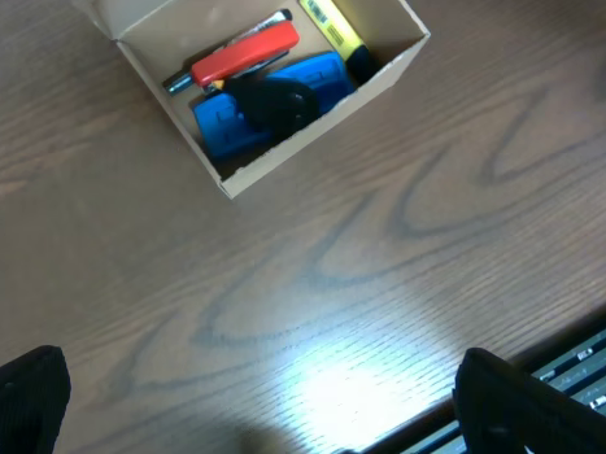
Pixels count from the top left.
Q1. Suppose a hand presses on the camera-view left side of the yellow highlighter at 330,21 and shoves it sideways; will the yellow highlighter at 330,21 go away from the gripper or toward the gripper?
A1. away from the gripper

Q2. Would turning the camera to the right make the box at 169,23 drift toward the edge of the frame?
A2. yes

